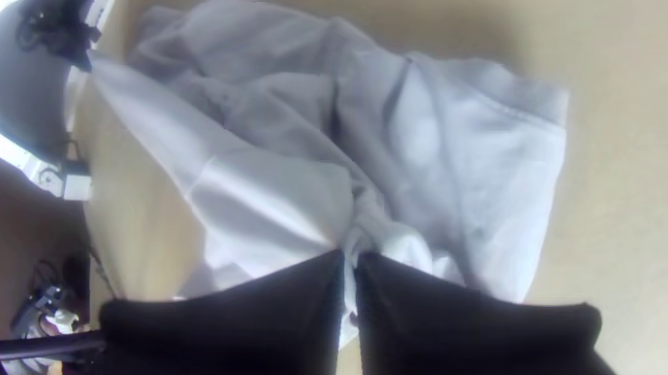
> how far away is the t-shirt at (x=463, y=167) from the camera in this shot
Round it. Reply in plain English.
Somewhere near 5 inches.
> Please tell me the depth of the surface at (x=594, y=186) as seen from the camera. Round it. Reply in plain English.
The depth is 6 inches.
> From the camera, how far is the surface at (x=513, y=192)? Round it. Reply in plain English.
The surface at (x=513, y=192) sits about 5 inches away.
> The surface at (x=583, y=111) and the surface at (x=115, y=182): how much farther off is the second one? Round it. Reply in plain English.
13 inches farther.
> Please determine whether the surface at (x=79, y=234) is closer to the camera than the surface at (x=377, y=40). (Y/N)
N
